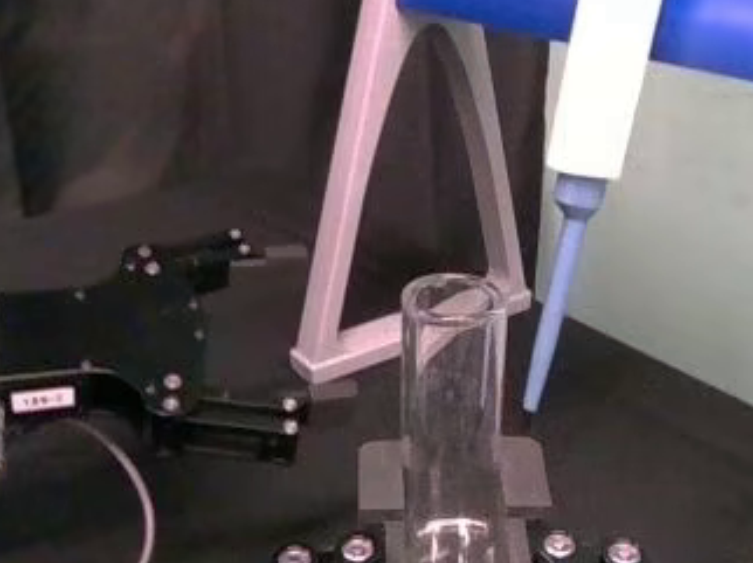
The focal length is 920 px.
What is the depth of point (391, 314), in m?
0.613
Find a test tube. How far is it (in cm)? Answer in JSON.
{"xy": [452, 311], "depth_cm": 13.9}
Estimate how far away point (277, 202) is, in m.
0.777
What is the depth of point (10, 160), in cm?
72.7
